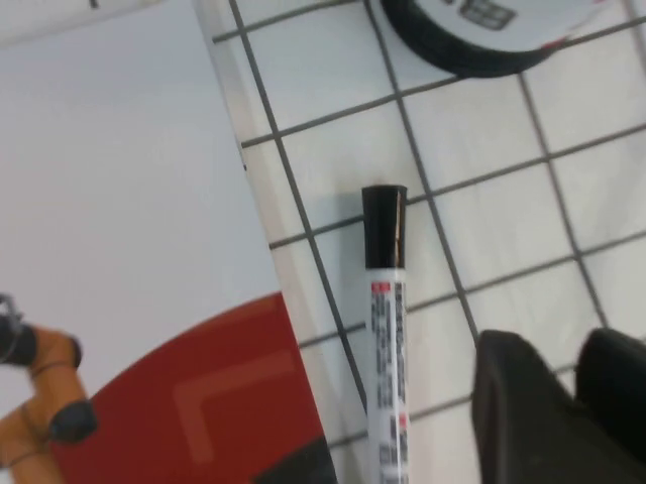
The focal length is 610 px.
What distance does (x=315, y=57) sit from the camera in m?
0.23

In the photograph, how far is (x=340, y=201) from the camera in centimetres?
23.0

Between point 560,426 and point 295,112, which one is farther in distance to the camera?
point 295,112

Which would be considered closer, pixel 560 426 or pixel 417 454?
pixel 560 426

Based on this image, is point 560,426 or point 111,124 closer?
point 560,426

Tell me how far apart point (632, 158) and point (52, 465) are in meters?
0.24

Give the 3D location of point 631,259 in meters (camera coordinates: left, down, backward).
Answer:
(-0.120, 0.004, -0.235)

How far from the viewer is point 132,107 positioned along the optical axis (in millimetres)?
223

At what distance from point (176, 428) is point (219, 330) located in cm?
3.8

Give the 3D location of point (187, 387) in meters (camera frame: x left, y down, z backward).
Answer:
(0.047, 0.050, -0.222)

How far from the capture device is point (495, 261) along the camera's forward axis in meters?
0.23

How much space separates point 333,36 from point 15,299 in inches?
5.91

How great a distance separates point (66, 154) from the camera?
22.1 cm

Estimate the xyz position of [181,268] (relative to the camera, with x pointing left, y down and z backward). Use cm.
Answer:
(5.0, 0.7, -22.3)

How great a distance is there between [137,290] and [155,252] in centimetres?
1.5

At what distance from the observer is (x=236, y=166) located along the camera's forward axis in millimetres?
223

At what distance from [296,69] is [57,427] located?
0.16 metres

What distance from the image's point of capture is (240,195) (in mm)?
223

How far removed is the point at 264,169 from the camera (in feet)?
0.75

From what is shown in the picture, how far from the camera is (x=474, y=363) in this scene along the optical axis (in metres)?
0.23

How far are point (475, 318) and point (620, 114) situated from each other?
0.10m
